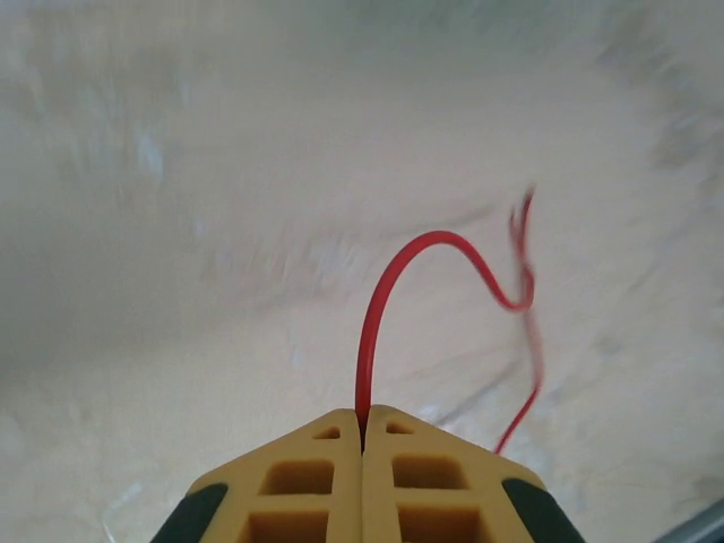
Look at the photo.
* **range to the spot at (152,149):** 234mm
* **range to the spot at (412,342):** 255mm
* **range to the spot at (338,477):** 65mm
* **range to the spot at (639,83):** 349mm
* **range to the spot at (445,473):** 71mm
